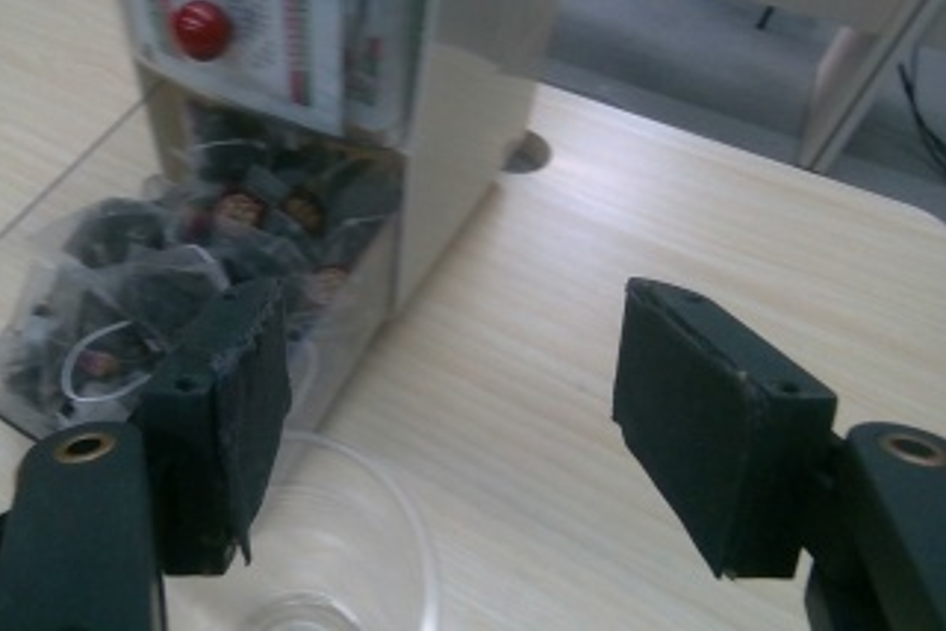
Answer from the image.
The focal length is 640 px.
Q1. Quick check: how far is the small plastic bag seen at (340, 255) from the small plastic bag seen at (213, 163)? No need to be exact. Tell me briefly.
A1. That's roughly 6cm.

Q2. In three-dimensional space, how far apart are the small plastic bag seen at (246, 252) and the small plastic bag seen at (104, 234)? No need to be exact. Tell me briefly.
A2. Close to 6cm.

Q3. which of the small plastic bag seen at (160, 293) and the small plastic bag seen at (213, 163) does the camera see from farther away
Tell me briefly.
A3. the small plastic bag seen at (213, 163)

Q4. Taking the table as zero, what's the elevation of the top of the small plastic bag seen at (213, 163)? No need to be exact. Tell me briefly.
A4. Its top is 7cm up.

